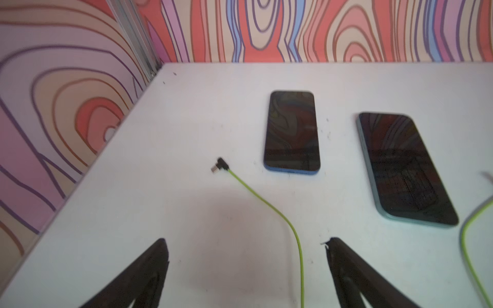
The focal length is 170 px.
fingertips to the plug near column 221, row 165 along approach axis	13 cm.
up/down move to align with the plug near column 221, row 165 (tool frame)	3 cm down.
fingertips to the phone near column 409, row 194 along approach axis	8 cm.
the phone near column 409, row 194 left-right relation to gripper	Right.
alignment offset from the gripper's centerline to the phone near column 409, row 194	17 cm to the right, 3 cm down.
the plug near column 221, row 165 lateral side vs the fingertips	Left.
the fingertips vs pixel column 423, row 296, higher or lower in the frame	Higher.
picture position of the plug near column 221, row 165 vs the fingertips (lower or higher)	Higher.
